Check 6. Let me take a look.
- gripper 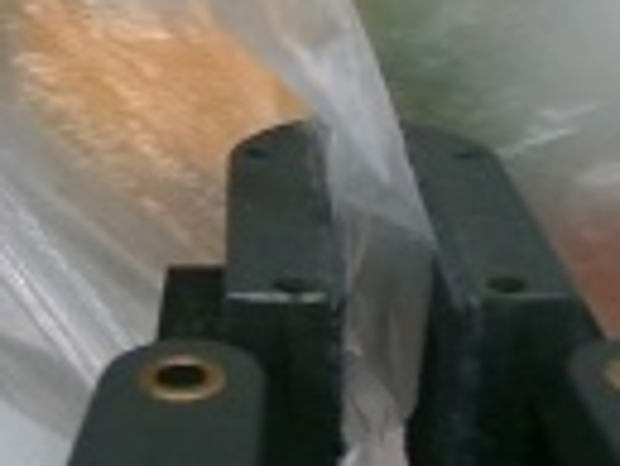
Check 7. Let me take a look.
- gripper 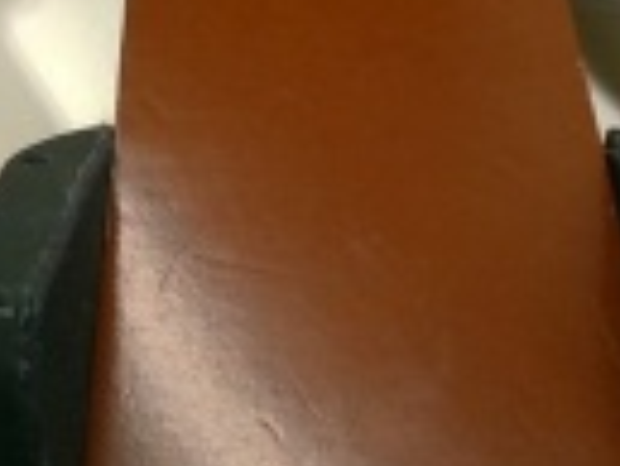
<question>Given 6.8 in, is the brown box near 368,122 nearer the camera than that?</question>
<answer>yes</answer>
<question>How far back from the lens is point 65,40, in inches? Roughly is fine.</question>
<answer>about 8 in</answer>
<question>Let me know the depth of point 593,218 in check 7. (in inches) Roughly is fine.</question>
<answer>about 4 in</answer>
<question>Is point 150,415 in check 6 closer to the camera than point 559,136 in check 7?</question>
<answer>yes</answer>
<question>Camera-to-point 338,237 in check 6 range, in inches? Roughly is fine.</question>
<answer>about 3 in</answer>
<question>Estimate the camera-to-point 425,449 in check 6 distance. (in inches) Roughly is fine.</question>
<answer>about 3 in</answer>
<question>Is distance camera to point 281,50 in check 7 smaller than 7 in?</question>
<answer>yes</answer>
